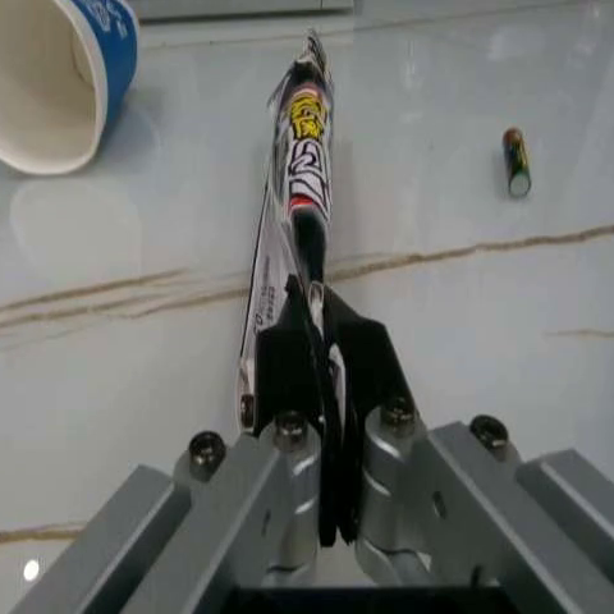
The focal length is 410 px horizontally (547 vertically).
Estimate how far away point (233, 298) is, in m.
0.167
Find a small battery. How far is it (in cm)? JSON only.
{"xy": [517, 163], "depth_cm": 19.5}
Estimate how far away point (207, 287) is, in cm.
17.2
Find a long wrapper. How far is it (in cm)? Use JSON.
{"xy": [294, 216], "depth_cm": 14.3}
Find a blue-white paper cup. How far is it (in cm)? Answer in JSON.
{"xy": [33, 44], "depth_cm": 26.4}
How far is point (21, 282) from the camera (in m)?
0.185
